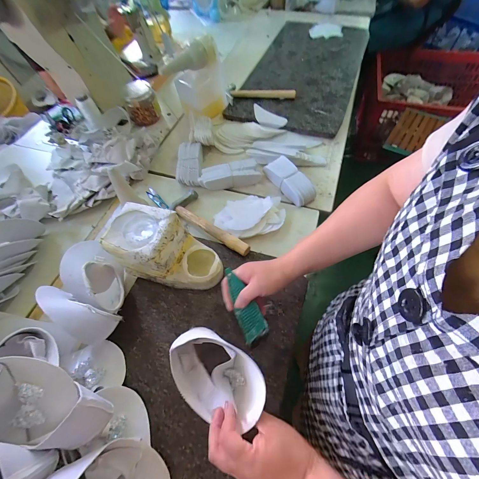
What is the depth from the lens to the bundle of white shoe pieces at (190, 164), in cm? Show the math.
Edges: (192, 142), (187, 185)
Physical size parallel to the image plane ≈ 12.3 cm
Apparent size = √((192 - 187)² + (185 - 142)²) = 43 px
Focal length ≈ 250 px
Distance from the camera = focal length · physical size / apparent size = 250 · 12.3 / 43 = 71.5 cm
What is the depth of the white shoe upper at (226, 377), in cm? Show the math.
Edges: (169, 348), (263, 410)
Physical size parallel to the image plane ≈ 16.4 cm
Apparent size = √((263 - 169)² + (410 - 348)²) = 113 px
Distance from the camera = focal length · physical size / apparent size = 250 · 16.4 / 113 = 36.3 cm
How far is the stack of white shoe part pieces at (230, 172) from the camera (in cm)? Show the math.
Edges: (198, 182), (259, 170)
Physical size parallel to the image plane ≈ 16.8 cm
Apparent size = √((259 - 198)² + (182 - 170)²) = 62 px
Distance from the camera = focal length · physical size / apparent size = 250 · 16.8 / 62 = 67.7 cm
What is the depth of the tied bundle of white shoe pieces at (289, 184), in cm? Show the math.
Edges: (270, 162), (310, 202)
Physical size parallel to the image plane ≈ 14.9 cm
Apparent size = √((310 - 270)² + (202 - 162)²) = 57 px
Distance from the camera = focal length · physical size / apparent size = 250 · 14.9 / 57 = 65.4 cm
